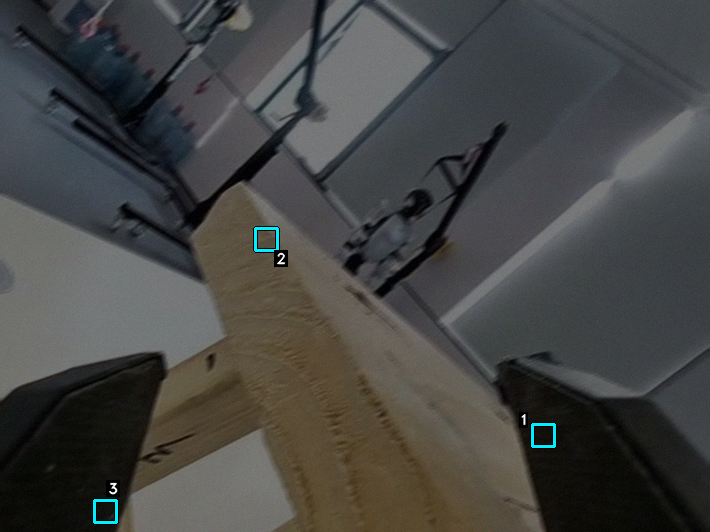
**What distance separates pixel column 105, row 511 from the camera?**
7.3 centimetres.

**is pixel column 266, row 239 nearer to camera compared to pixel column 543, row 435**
No.

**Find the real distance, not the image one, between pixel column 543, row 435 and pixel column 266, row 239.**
9.2 centimetres.

